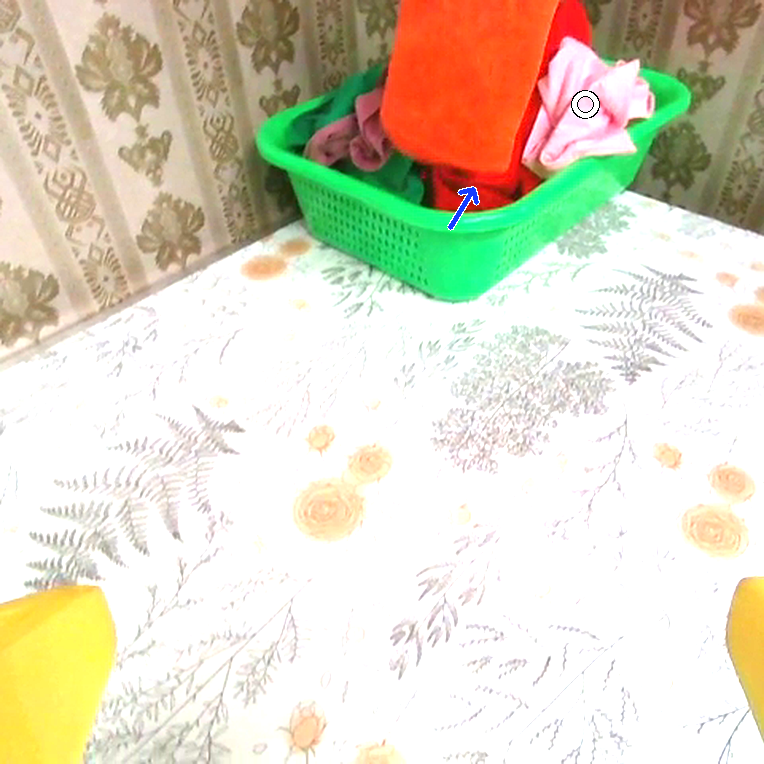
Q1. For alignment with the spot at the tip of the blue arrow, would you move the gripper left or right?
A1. right

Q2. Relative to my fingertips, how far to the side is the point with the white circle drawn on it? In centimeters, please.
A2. right: 12.6

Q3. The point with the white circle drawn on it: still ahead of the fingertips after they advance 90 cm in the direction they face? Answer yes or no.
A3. No

